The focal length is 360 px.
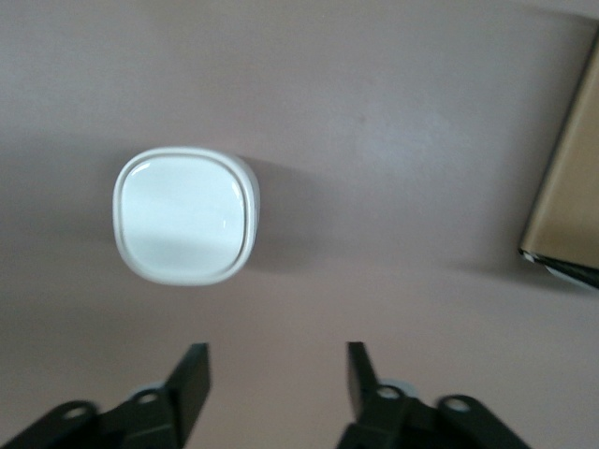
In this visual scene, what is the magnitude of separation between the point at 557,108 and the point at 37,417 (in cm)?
84.0

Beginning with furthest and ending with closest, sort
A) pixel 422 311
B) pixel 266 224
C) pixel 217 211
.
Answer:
1. pixel 422 311
2. pixel 266 224
3. pixel 217 211

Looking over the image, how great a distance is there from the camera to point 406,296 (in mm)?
506

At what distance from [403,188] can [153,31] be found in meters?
0.365

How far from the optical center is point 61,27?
1.391 feet

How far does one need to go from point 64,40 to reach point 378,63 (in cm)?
37.9

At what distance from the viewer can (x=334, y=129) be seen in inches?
17.99

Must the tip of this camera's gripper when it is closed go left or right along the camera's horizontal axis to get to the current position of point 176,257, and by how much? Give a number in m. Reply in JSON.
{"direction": "left", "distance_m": 0.112}

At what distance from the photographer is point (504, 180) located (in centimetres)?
47.6

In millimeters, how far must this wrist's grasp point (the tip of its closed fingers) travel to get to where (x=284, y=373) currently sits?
404

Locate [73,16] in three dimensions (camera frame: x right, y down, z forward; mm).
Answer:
(-272, -247, 422)

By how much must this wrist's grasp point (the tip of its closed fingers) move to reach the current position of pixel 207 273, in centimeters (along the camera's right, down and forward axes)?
(-8.4, -0.6, 19.5)

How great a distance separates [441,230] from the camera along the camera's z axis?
0.488 metres

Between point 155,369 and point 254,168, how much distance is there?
1.060 ft

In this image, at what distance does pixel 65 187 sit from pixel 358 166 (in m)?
0.380

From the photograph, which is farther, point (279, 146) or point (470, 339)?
point (470, 339)

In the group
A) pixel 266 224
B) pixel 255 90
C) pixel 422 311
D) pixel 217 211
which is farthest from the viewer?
pixel 422 311

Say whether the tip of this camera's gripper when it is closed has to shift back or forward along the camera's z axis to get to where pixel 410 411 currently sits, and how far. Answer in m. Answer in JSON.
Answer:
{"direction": "back", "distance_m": 0.055}

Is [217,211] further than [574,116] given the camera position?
No

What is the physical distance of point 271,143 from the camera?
0.458 meters

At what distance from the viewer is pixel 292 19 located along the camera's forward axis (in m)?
0.429

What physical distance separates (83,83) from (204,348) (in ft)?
1.385

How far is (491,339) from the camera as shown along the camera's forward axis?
523 millimetres

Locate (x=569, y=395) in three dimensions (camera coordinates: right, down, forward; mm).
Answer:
(406, 260, 546)

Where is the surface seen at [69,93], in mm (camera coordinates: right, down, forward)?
(-287, -163, 439)

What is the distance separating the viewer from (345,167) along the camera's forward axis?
467 mm

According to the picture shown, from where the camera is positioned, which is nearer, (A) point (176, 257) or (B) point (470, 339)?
(A) point (176, 257)
